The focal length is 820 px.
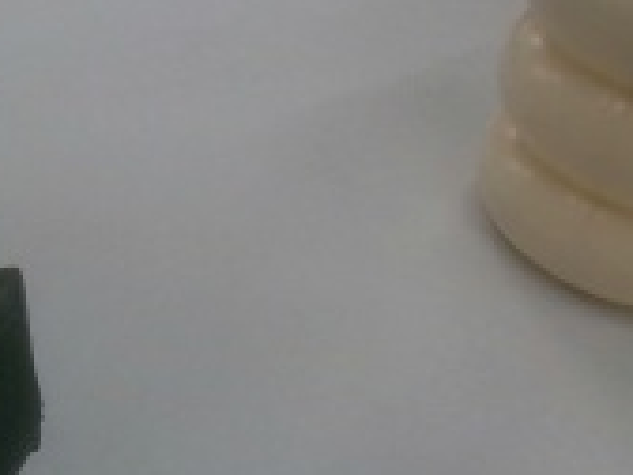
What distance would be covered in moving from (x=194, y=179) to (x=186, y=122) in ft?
0.115

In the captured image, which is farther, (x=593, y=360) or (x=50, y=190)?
(x=50, y=190)

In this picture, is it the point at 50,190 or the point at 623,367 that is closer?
the point at 623,367

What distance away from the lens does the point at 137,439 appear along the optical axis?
193mm

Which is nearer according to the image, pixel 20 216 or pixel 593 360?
pixel 593 360

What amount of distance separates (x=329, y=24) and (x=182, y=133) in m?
0.109

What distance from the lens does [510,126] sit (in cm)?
24.3

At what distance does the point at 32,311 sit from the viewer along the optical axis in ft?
0.728

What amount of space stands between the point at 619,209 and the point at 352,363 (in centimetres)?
8.2

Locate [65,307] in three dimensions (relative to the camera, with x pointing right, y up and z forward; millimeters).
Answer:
(-68, -19, 224)

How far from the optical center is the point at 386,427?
20.0cm

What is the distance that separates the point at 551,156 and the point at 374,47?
5.92 inches

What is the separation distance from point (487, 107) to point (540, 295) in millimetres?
108

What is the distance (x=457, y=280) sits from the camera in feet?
0.799

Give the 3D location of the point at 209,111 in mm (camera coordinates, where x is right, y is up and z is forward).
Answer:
(-40, 47, 306)

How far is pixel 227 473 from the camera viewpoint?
0.187m

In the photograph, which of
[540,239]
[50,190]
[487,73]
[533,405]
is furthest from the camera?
[487,73]

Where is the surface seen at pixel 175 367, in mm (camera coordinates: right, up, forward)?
(-36, -33, 210)

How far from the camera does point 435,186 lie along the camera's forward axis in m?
0.279

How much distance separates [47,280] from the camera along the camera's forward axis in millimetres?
231

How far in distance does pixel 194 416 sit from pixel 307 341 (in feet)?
0.126

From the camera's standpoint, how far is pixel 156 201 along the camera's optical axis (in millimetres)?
262

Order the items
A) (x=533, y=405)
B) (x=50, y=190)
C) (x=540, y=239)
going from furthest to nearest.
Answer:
(x=50, y=190) → (x=540, y=239) → (x=533, y=405)
